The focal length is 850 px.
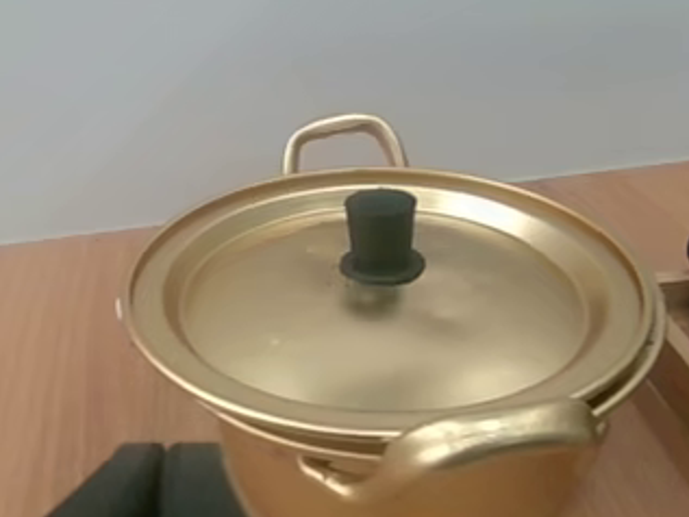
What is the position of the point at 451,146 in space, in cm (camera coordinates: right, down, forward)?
(6.0, -6.4, 49.8)

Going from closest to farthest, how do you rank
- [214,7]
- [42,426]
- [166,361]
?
[166,361] < [42,426] < [214,7]

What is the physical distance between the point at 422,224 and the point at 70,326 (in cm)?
18.8

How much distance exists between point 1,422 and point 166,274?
0.119 metres

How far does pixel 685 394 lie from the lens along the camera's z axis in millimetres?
323

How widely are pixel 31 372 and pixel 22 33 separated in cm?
17.7

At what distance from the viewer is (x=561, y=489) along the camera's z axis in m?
0.265

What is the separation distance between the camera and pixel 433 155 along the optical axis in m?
0.499

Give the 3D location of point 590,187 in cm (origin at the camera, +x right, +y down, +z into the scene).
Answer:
(14.0, -4.0, 50.1)

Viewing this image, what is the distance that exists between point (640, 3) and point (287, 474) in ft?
1.142

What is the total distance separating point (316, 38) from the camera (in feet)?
1.483

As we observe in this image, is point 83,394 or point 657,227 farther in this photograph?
point 657,227

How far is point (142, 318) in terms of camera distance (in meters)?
0.267

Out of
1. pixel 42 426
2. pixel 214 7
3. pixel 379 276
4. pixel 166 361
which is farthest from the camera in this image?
pixel 214 7

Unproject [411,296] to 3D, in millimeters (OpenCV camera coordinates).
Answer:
(21, 12, 274)

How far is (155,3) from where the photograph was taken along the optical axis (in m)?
0.428

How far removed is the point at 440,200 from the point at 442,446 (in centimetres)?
16.3

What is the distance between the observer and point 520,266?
0.301 m

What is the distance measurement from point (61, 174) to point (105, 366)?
5.57 inches

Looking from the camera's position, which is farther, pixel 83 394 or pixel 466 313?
pixel 83 394

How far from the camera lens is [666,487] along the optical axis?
0.302 meters

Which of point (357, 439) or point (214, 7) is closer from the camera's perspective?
point (357, 439)

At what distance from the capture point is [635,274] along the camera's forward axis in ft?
0.938
